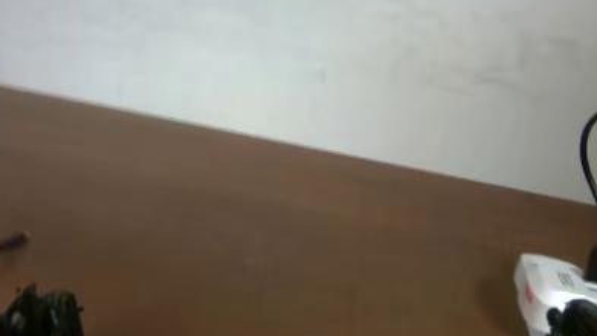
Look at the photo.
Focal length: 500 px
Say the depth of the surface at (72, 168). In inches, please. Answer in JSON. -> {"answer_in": 21}
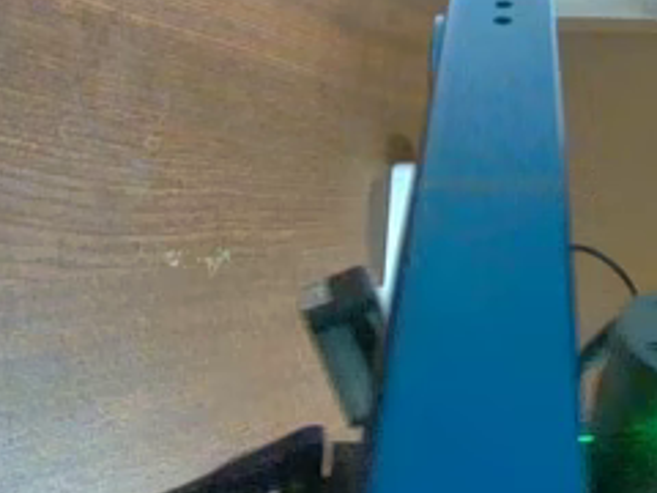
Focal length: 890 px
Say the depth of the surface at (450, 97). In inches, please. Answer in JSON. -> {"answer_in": 4}
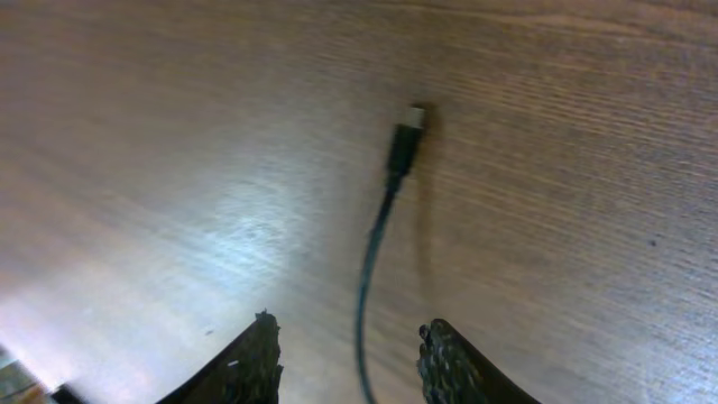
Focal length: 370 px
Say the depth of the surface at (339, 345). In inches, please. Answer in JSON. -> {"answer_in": 8}
